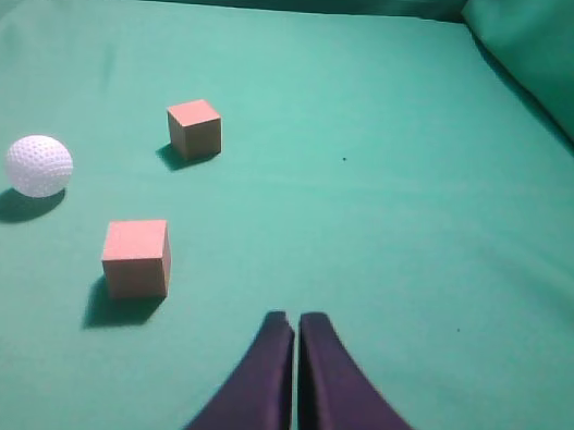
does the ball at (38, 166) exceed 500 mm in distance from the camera no
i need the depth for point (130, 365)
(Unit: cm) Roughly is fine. The camera is 25 cm from point (130, 365).
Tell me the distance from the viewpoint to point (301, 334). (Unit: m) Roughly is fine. The depth is 0.10 m.
